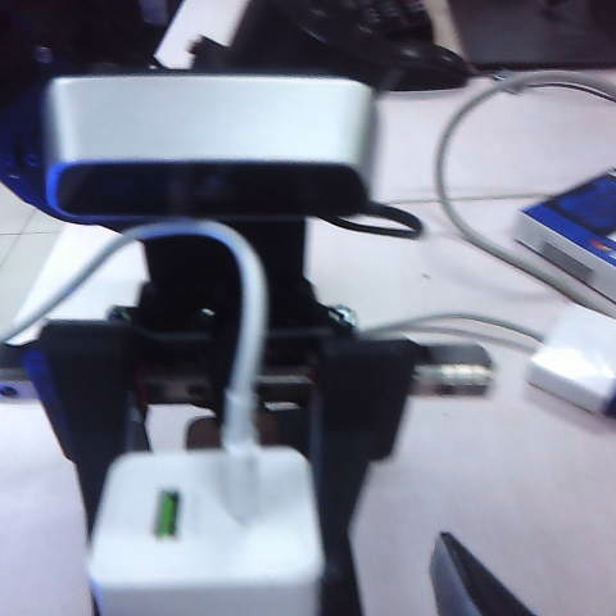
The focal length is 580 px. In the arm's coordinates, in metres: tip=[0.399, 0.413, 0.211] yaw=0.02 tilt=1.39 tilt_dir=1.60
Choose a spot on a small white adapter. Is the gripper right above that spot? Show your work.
Small white adapter: pixel (585, 358)
Where the gripper would land: (220, 579)
Gap right in the image: about 0.169 m
Gap up in the image: about 0.173 m
Image right, in the arm's axes = (cos(yaw), sin(yaw)) = (cos(0.02), sin(0.02)) = (1.000, 0.020)
Image up, in the arm's axes = (-sin(yaw), cos(yaw)) = (-0.020, 1.000)
Move = gap right * image right + gap up * image up = 0.169 * (1.000, 0.020) + 0.173 * (-0.020, 1.000) = (0.166, 0.176) m
New position = tip + move = (0.399, 0.413) + (0.166, 0.176) = (0.565, 0.589) m
Length of the move = sqrt(0.166^2 + 0.176^2) = 0.242 m
Lined up (within 0.02 m)? 0.242 >= 0.02, so no
